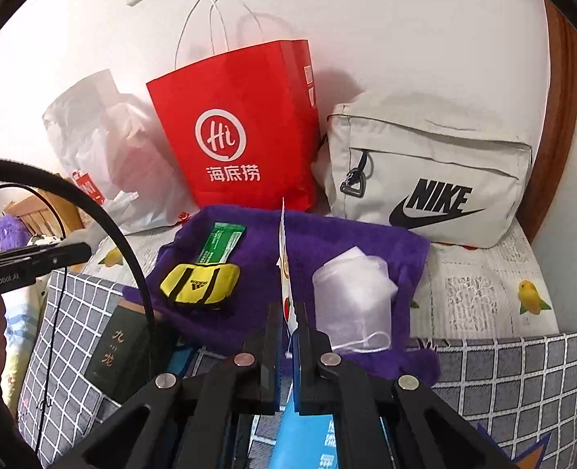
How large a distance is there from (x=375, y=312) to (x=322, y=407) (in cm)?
19.5

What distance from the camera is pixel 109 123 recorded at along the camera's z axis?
30.0 cm

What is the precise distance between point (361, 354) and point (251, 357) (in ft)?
0.600

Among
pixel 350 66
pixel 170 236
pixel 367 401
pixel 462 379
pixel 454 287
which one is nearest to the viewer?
pixel 367 401

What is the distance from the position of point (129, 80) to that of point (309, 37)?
0.410 metres

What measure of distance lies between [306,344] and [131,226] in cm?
46.0

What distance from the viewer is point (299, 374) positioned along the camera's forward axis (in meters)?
0.070

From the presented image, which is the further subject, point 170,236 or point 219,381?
point 170,236

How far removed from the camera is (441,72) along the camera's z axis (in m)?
0.301

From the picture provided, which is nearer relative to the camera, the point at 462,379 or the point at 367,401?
the point at 367,401

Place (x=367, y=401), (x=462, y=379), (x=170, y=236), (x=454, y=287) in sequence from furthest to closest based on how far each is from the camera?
1. (x=170, y=236)
2. (x=454, y=287)
3. (x=462, y=379)
4. (x=367, y=401)

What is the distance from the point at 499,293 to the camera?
24.5 centimetres

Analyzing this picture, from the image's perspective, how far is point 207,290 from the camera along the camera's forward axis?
0.980 feet

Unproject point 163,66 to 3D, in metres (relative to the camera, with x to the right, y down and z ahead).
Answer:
(-0.256, -0.353, 0.384)

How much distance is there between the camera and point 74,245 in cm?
15.9

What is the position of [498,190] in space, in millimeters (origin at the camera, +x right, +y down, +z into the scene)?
(294, -66, 255)

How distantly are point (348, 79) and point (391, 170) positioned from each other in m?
0.197

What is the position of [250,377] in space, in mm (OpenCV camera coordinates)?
(-12, 45, 69)

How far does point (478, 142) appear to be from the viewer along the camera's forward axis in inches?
9.93

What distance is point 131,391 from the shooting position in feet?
0.612

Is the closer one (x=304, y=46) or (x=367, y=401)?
(x=367, y=401)

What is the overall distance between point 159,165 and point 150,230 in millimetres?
141

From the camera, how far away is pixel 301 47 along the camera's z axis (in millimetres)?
279
